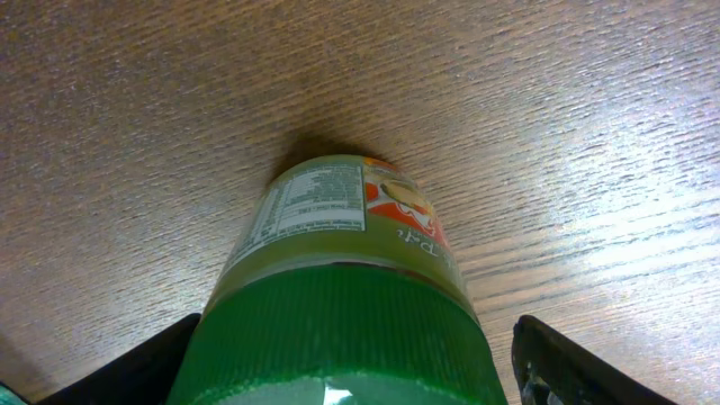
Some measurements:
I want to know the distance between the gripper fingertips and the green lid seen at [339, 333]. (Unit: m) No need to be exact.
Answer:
0.04
